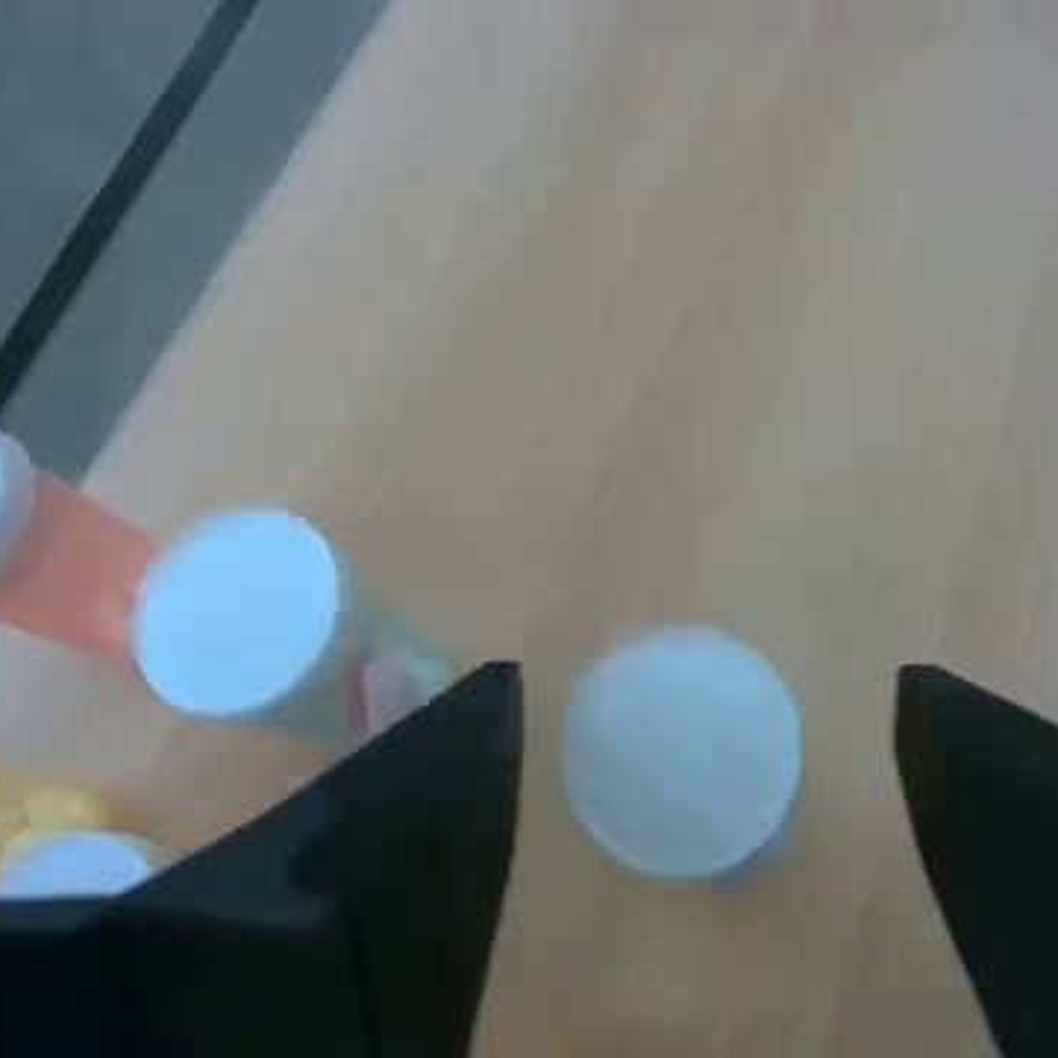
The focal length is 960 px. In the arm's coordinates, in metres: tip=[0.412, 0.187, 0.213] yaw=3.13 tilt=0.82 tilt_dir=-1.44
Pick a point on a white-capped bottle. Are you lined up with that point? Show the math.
White-capped bottle: pixel (680, 747)
Spot straight below the gripper: (713, 703)
Error right in the picture ~ -0.003 m
Error up in the picture ~ -0.007 m
Picture right, in the arm's axes = (cos(yaw), sin(yaw)) = (cos(3.13), sin(3.13)) = (-1.000, 0.012)
Picture up, in the arm's axes = (-sin(yaw), cos(yaw)) = (-0.012, -1.000)
Move = error right * picture right + error up * picture up = -0.003 * (-1.000, 0.012) + (-0.007) * (-0.012, -1.000) = (0.003, 0.007) m
New position = tip + move = (0.412, 0.187) + (0.003, 0.007) = (0.415, 0.194) m
Length of the move = sqrt(0.003**2 + 0.007**2) = 0.008 m
Lined up (within 0.02 m)? 0.008 < 0.02, so yes
